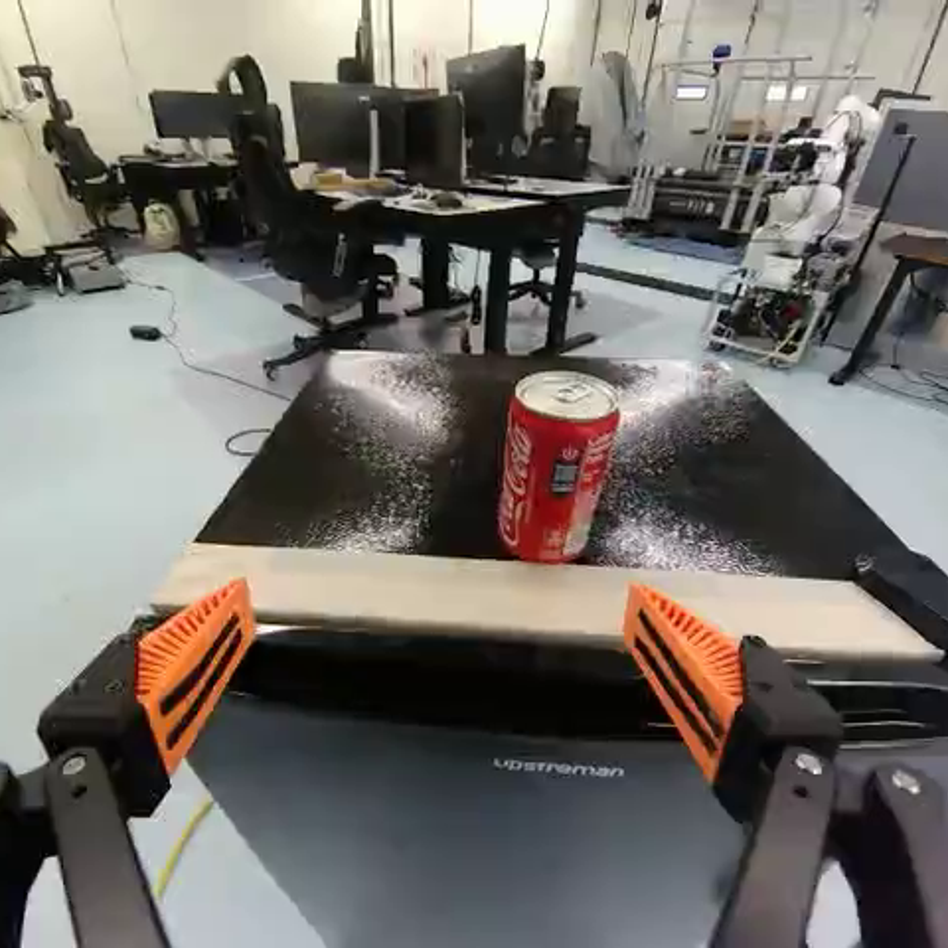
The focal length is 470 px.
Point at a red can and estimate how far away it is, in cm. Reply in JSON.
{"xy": [565, 413], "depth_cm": 23.4}
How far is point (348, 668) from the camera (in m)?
0.254
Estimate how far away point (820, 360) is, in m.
2.686
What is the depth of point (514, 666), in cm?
24.8
